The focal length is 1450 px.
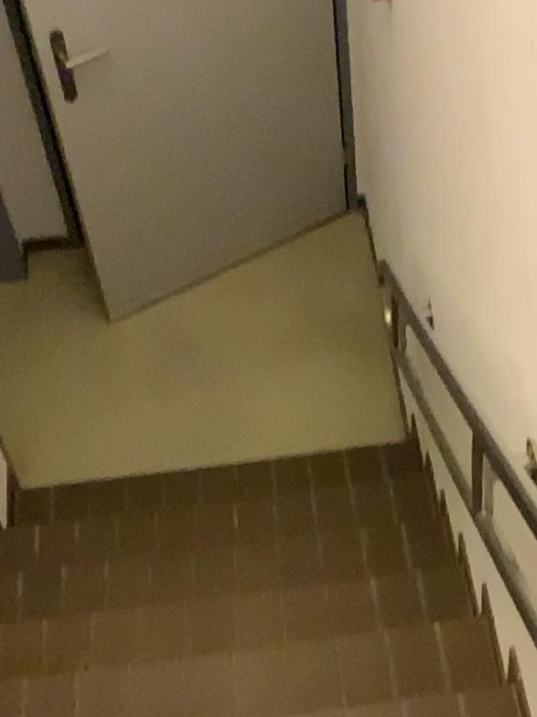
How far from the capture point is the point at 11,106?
14.8ft

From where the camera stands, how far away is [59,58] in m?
4.12

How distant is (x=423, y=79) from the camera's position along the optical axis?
9.82 feet

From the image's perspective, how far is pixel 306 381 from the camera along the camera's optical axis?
14.9 ft

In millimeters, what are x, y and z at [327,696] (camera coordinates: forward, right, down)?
(2786, 113, 659)

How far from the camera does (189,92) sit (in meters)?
4.45

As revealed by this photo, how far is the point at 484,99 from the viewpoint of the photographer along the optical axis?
7.37 ft

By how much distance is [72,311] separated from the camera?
4.87 m

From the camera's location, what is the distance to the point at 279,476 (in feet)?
13.4

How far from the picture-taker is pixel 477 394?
9.03 ft
